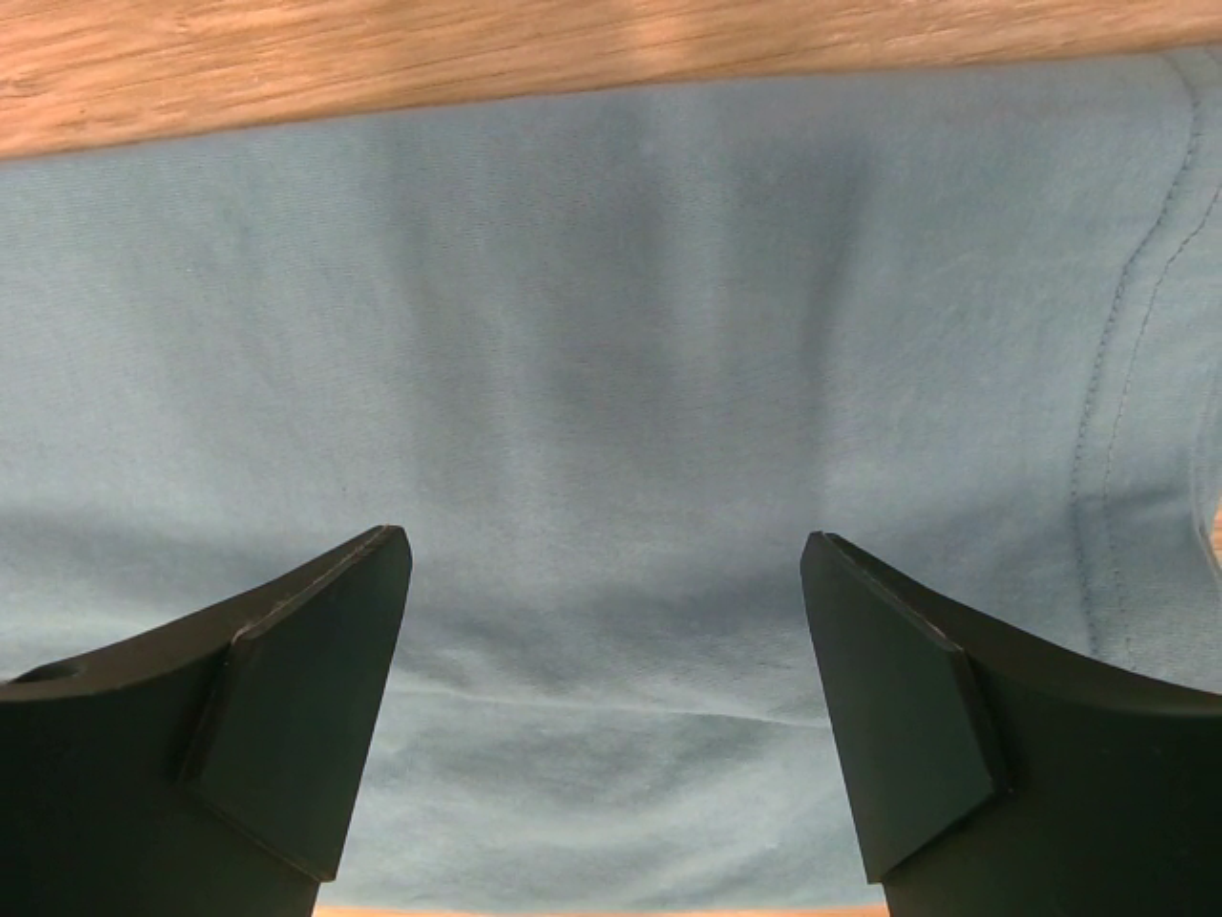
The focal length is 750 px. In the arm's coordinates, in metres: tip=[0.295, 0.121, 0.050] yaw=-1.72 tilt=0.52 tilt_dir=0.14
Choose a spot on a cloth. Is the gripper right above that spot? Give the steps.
Cloth: pixel (613, 342)
Spot straight below the gripper: (626, 475)
Offset right in the picture ~ -0.004 m
Offset up in the picture ~ 0.033 m
Picture right, in the arm's axes = (cos(yaw), sin(yaw)) = (cos(-1.72), sin(-1.72)) = (-0.149, -0.989)
Picture up, in the arm's axes = (-sin(yaw), cos(yaw)) = (0.989, -0.149)
Move = offset right * picture right + offset up * picture up = -0.004 * (-0.149, -0.989) + 0.033 * (0.989, -0.149) = (0.033, -0.001) m
Target = tip + move = (0.295, 0.121) + (0.033, -0.001) = (0.328, 0.120) m
Distance to move = sqrt(0.033**2 + (-0.001)**2) = 0.033 m
Lined up (within 0.02 m)? 0.033 >= 0.02, so no
